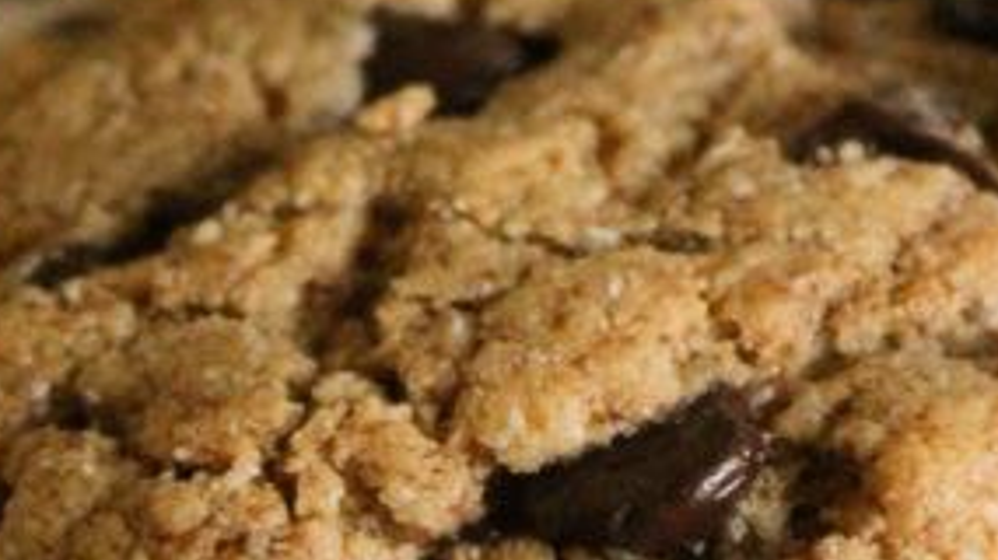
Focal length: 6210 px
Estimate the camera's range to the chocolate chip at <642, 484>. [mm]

271 mm

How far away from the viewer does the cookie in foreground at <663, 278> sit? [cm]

27.8 cm

